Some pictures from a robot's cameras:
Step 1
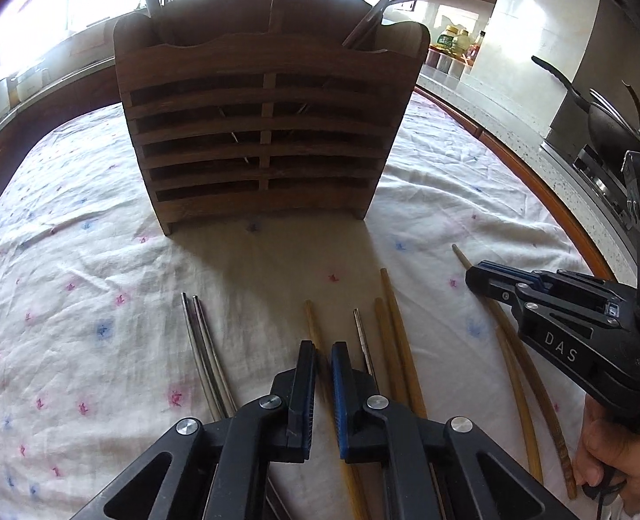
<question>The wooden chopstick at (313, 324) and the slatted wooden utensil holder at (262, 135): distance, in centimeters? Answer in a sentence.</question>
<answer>The distance of the wooden chopstick at (313, 324) from the slatted wooden utensil holder at (262, 135) is about 9.8 cm.</answer>
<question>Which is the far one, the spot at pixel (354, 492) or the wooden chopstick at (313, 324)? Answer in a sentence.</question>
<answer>Of the pair the spot at pixel (354, 492) and the wooden chopstick at (313, 324), the one farther out is the wooden chopstick at (313, 324).</answer>
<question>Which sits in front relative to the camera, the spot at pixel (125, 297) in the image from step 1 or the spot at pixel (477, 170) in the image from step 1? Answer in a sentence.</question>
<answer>In the depth comparison of the spot at pixel (125, 297) in the image from step 1 and the spot at pixel (477, 170) in the image from step 1, the closer one is the spot at pixel (125, 297) in the image from step 1.</answer>
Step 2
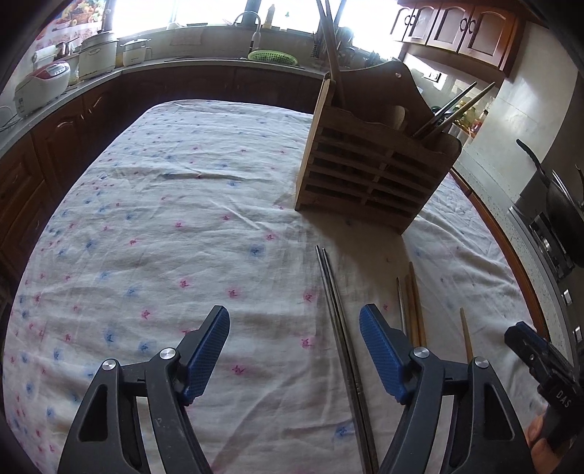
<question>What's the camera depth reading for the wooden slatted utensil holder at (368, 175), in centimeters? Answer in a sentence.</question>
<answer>Along the camera's viewing axis, the wooden slatted utensil holder at (368, 175) is 20.3 cm out.</answer>
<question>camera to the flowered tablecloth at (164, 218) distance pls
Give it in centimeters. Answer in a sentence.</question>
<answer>The depth of the flowered tablecloth at (164, 218) is 18.7 cm.</answer>
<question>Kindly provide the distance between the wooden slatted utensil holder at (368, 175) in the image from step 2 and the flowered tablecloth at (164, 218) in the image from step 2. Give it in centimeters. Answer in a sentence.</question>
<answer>The Euclidean distance from the wooden slatted utensil holder at (368, 175) in the image from step 2 to the flowered tablecloth at (164, 218) in the image from step 2 measures 20.1 cm.</answer>
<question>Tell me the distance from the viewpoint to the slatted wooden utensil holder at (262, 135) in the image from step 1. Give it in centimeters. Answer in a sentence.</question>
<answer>The slatted wooden utensil holder at (262, 135) in the image from step 1 sits 12.4 cm from the camera.</answer>
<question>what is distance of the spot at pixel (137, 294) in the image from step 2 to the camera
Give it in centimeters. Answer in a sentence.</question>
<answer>The spot at pixel (137, 294) in the image from step 2 has a depth from the camera of 13.8 cm.</answer>
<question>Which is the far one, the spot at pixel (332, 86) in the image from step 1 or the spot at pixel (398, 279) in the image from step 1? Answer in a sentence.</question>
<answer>Between the spot at pixel (332, 86) in the image from step 1 and the spot at pixel (398, 279) in the image from step 1, the one lying at greater depth is the spot at pixel (398, 279) in the image from step 1.</answer>
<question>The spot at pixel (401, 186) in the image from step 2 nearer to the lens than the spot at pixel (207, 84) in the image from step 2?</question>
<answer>Yes.</answer>
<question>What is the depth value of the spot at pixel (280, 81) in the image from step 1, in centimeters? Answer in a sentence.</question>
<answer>Measured from the camera, the spot at pixel (280, 81) in the image from step 1 is 10.3 cm away.</answer>
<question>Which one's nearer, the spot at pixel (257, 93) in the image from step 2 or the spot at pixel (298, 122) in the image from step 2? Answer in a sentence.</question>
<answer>Of the spot at pixel (257, 93) in the image from step 2 and the spot at pixel (298, 122) in the image from step 2, the one in front from the camera's view is the spot at pixel (298, 122) in the image from step 2.</answer>
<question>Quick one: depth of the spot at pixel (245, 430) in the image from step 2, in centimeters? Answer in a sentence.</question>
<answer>In camera coordinates, the spot at pixel (245, 430) in the image from step 2 has a depth of 10.3 cm.</answer>
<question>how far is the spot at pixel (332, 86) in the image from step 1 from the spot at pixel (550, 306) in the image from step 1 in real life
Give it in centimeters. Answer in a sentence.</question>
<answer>The straight-line distance between the spot at pixel (550, 306) in the image from step 1 and the spot at pixel (332, 86) in the image from step 1 is 15.4 cm.</answer>
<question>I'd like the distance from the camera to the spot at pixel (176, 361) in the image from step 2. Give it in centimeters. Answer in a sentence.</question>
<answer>The spot at pixel (176, 361) in the image from step 2 lies at roughly 6.3 cm from the camera.</answer>
